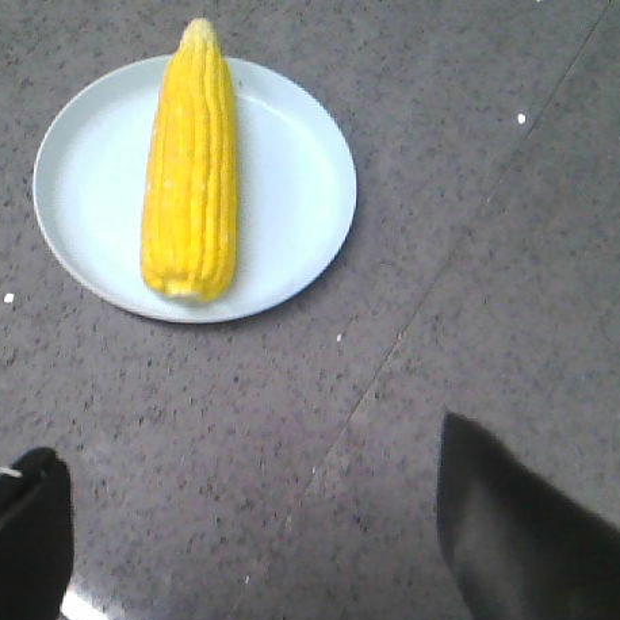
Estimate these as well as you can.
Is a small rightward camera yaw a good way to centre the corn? no
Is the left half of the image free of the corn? no
